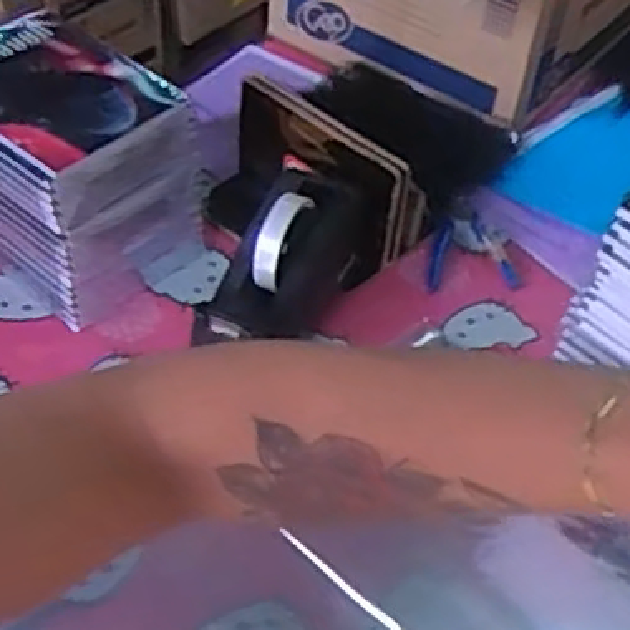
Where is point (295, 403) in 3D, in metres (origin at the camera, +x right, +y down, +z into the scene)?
(-0.007, 0.032, 0.351)

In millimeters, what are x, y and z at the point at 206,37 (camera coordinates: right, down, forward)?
(-306, -776, 2825)

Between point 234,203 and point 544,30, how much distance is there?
0.375m

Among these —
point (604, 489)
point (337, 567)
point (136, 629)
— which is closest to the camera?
point (604, 489)

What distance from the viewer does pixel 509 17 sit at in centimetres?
104.7

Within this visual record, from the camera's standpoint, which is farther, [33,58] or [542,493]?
[33,58]

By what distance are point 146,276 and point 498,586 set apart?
426 mm

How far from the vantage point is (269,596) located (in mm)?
712

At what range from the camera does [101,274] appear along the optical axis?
878mm

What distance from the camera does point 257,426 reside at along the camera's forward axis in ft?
1.154

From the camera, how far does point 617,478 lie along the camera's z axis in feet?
1.063

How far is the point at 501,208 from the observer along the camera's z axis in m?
1.009

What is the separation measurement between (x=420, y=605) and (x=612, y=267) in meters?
0.283

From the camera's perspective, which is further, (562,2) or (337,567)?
(562,2)

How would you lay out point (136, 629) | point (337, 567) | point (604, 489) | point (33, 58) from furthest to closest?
point (33, 58) → point (337, 567) → point (136, 629) → point (604, 489)

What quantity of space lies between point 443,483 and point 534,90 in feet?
2.902

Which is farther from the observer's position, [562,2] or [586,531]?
[562,2]

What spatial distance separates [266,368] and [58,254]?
51.1cm

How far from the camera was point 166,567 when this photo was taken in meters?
0.705

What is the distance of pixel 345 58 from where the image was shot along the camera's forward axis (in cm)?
123.4

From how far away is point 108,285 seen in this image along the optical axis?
895 millimetres

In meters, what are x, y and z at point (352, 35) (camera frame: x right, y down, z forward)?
(0.043, -0.328, 1.194)

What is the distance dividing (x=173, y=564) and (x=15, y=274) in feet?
1.166
